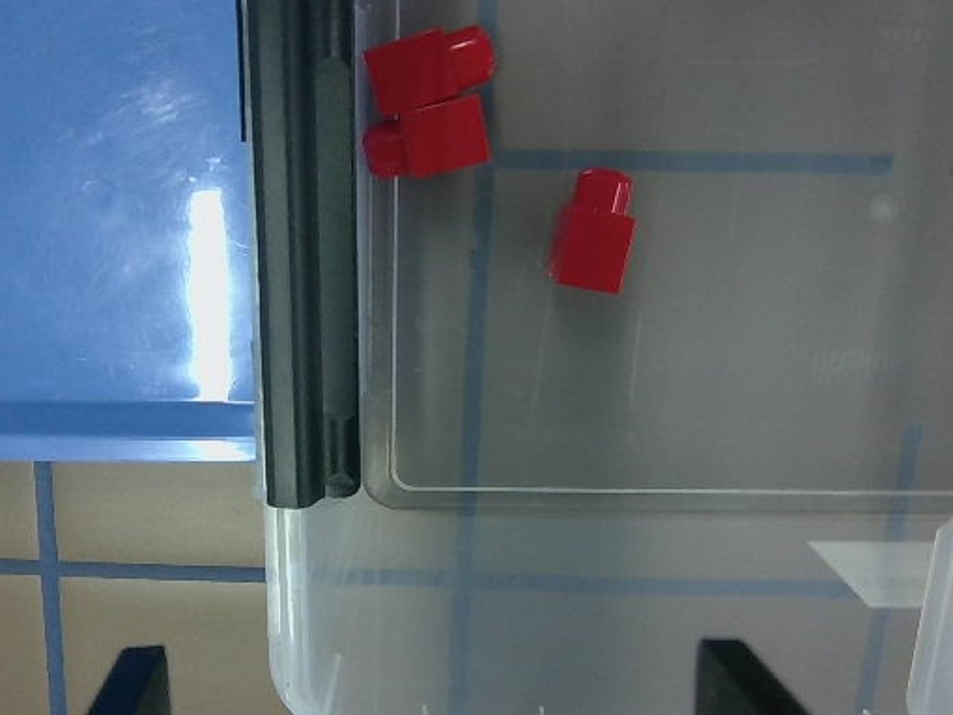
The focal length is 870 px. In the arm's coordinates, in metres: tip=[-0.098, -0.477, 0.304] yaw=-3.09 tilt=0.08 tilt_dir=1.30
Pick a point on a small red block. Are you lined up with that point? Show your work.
Small red block: pixel (423, 68)
Spot straight below the gripper: (402, 346)
Error right in the image ≈ 0.011 m
Error up in the image ≈ 0.138 m
Image right, in the arm's axes = (cos(yaw), sin(yaw)) = (cos(-3.09), sin(-3.09)) = (-0.999, -0.052)
Image up, in the arm's axes = (-sin(yaw), cos(yaw)) = (0.052, -0.999)
Move = error right × image right + error up × image up = 0.011 × (-0.999, -0.052) + 0.138 × (0.052, -0.999) = (-0.004, -0.138) m
Target = tip + move = (-0.098, -0.477) + (-0.004, -0.138) = (-0.102, -0.615) m
Length of the move = √((-0.004)² + (-0.138)²) = 0.138 m
Lined up (within 0.02 m)? 0.138 ≥ 0.02, so no
